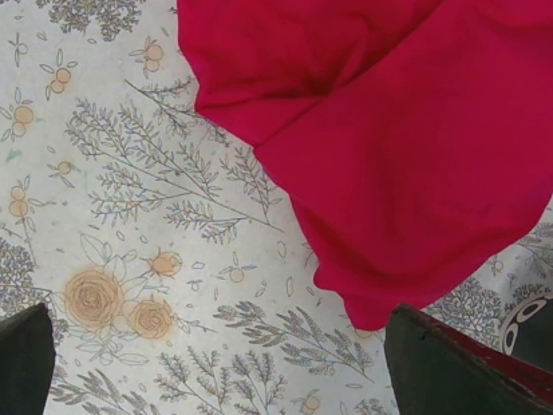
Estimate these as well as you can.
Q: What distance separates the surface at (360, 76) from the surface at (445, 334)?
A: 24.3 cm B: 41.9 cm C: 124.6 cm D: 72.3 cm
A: A
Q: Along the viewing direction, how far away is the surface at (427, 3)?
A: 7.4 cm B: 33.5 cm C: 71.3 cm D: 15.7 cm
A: B
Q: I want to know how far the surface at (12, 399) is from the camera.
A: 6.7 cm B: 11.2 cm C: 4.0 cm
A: B
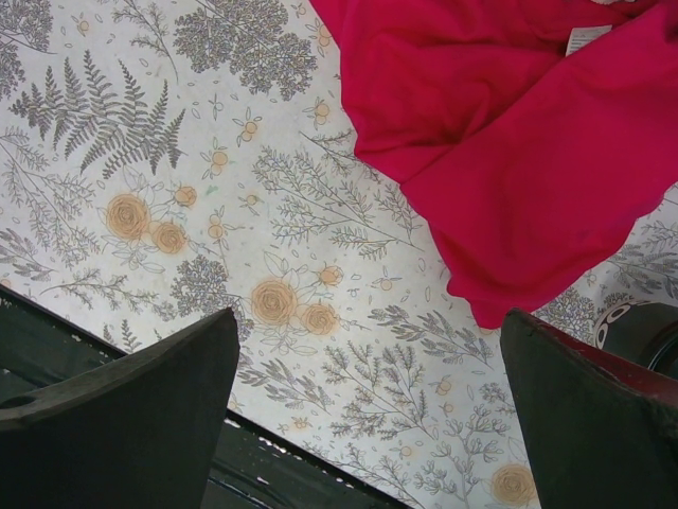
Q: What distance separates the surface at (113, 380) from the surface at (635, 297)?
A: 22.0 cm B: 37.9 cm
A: B
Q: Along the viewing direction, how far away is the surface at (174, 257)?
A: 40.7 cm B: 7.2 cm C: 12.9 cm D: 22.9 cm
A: A
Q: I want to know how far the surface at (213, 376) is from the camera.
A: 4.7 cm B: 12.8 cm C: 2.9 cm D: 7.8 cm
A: B
